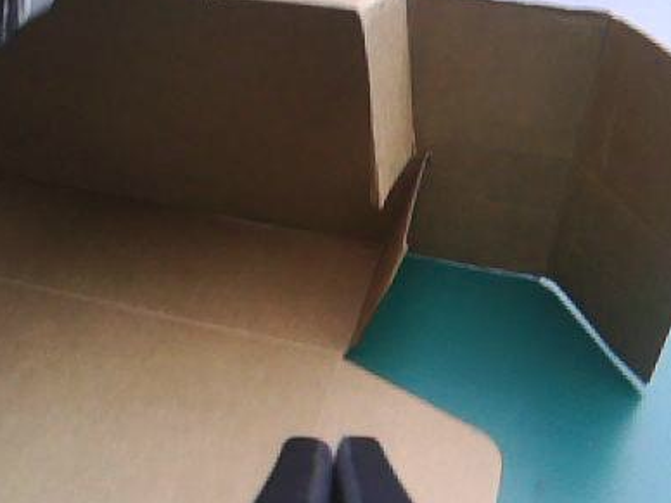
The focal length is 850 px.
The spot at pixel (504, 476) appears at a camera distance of 435 mm.
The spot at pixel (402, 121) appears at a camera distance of 475 mm.
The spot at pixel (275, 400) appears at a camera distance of 456 mm.
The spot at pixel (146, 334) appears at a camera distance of 486 mm.
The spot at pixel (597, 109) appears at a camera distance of 468 mm.
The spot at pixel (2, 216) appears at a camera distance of 554 mm.
